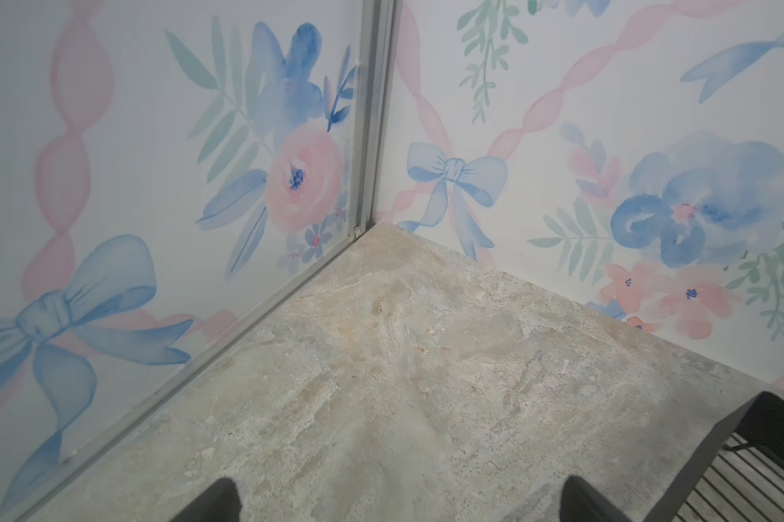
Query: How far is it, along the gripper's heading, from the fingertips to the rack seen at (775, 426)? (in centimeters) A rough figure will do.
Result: That'd be 16 centimeters.
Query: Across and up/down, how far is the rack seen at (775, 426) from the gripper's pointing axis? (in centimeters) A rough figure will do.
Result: Shift 36 centimeters right and 15 centimeters down.
